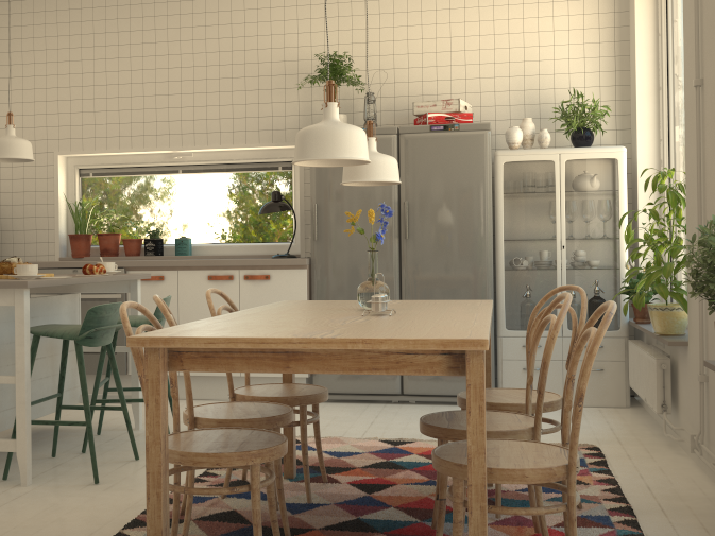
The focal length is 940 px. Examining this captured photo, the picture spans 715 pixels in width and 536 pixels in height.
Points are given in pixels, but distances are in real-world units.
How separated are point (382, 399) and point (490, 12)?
2.68 metres

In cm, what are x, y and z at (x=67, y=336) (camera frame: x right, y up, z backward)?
(-124, -30, -398)

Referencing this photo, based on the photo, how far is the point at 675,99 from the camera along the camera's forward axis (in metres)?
5.69

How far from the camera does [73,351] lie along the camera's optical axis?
16.8 feet

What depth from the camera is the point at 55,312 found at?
490 cm

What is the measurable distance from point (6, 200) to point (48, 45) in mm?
1203

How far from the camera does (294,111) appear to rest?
21.6 ft

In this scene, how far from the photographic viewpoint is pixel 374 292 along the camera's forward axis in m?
3.10

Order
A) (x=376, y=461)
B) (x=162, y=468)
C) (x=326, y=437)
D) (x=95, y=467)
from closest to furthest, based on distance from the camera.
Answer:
(x=162, y=468) < (x=95, y=467) < (x=376, y=461) < (x=326, y=437)

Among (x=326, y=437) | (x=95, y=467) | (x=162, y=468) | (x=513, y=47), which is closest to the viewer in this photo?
(x=162, y=468)

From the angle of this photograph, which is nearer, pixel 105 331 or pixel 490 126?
pixel 105 331

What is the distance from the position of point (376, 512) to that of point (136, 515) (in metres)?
0.89

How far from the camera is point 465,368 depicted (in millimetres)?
2355

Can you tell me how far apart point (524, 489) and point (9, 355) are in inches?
96.3

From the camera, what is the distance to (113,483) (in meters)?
3.94

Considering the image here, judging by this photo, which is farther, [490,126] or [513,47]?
[513,47]

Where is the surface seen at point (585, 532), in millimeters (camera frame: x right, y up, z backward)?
(762, -885, -3241)

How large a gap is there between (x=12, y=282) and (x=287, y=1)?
11.5ft

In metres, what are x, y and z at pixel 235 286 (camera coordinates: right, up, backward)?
(-0.80, -0.12, -6.10)

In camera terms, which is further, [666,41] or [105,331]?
[666,41]

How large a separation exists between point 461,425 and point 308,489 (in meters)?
0.85

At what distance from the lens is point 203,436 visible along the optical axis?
2803mm

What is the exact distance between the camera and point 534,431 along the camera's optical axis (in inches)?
116
